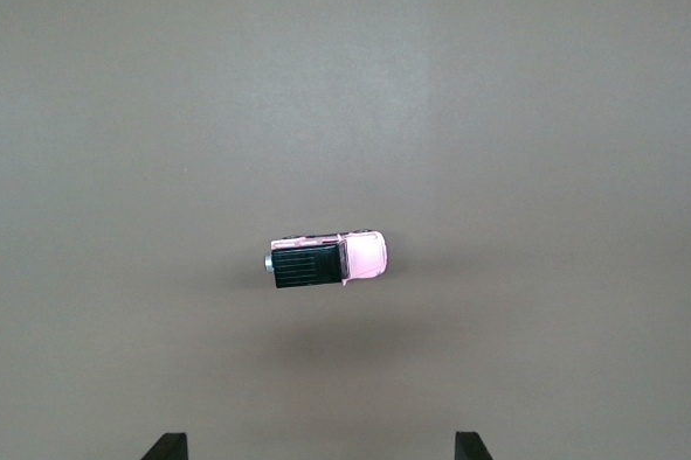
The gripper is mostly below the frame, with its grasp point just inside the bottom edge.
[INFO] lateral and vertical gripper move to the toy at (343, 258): 0.2 centimeters right and 4.7 centimeters up
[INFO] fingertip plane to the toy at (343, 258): 31.8 centimeters
